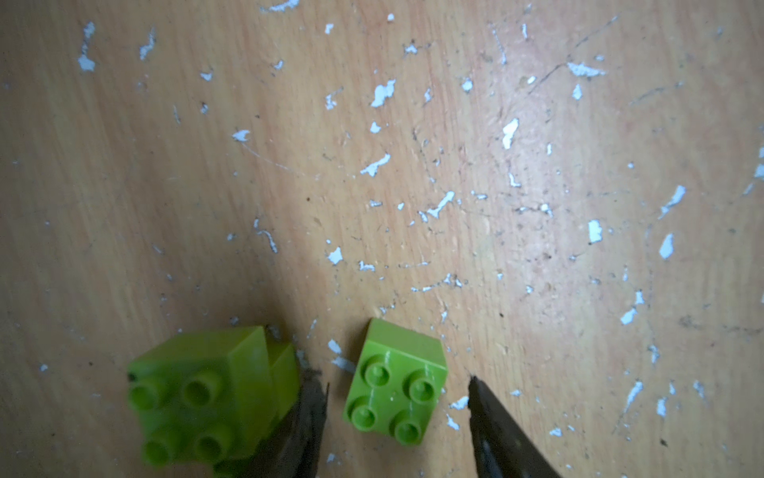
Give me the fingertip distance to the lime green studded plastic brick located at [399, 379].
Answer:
6 millimetres
